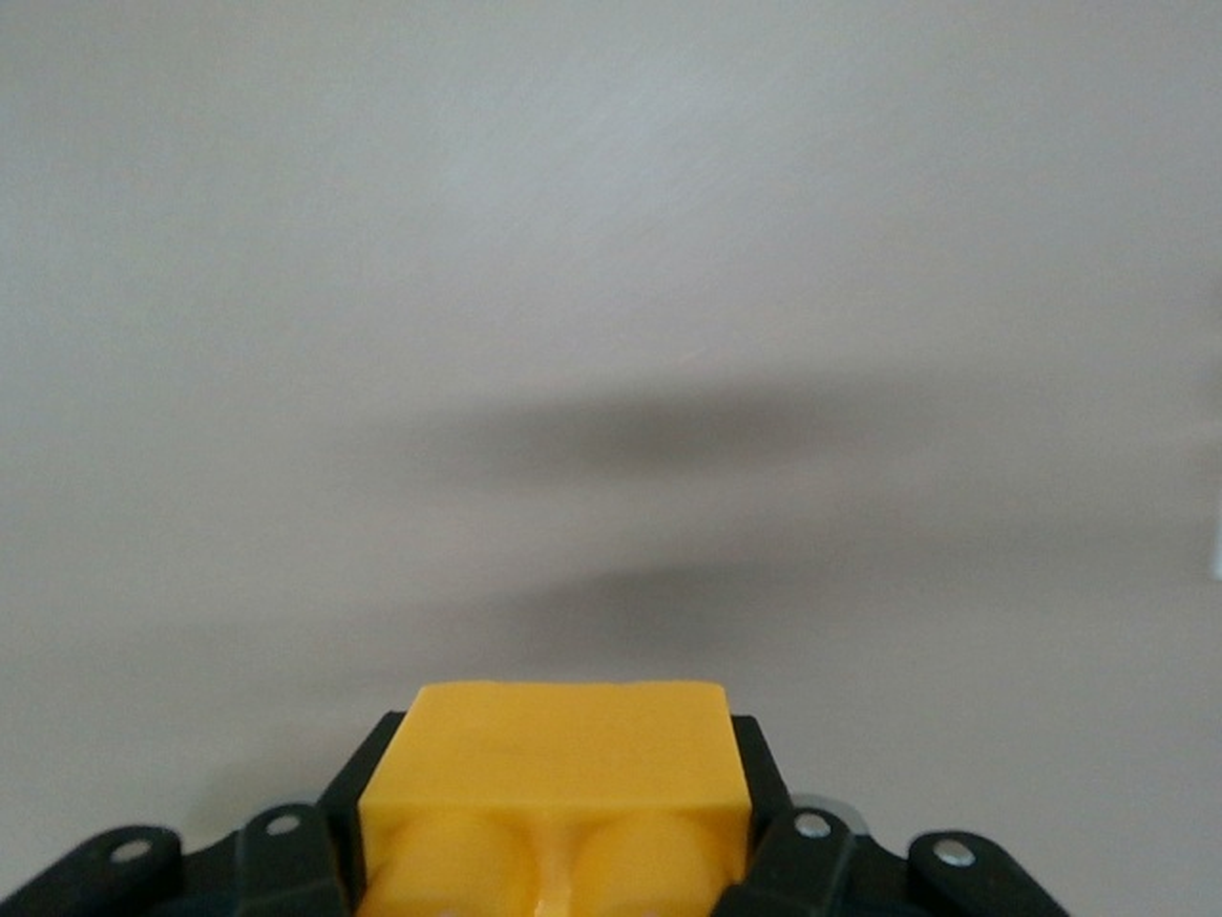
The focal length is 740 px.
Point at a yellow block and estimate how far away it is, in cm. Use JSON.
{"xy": [545, 801], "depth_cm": 11.0}
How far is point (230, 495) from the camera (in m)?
0.279
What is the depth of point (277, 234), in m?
0.250
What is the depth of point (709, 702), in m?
0.140
